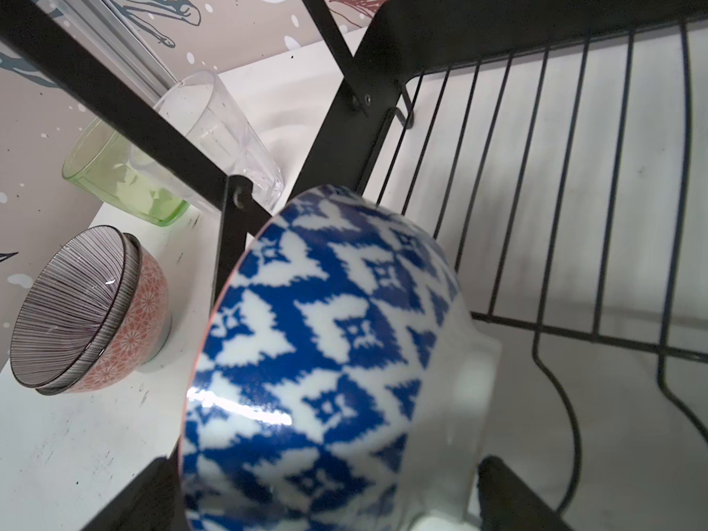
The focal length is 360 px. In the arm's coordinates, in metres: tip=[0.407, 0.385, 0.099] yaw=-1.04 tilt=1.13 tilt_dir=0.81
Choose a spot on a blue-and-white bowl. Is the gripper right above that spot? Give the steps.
Blue-and-white bowl: at (340, 393)
Where the gripper would land: (322, 473)
Gap right in the picture ≈ 0.020 m
Gap up in the picture ≈ 0.010 m
Picture right, in the arm's axes = (cos(yaw), sin(yaw)) = (cos(-1.04), sin(-1.04)) = (0.506, -0.862)
Picture up, in the arm's axes = (-sin(yaw), cos(yaw)) = (0.862, 0.506)
Move = gap right × picture right + gap up × picture up = 0.020 × (0.506, -0.862) + 0.010 × (0.862, 0.506) = (0.019, -0.012) m
New position = tip + move = (0.407, 0.385) + (0.019, -0.012) = (0.426, 0.373) m
Distance to move = √(0.019² + (-0.012)²) = 0.022 m
Lined up (within 0.02 m)? 0.022 ≥ 0.02, so no
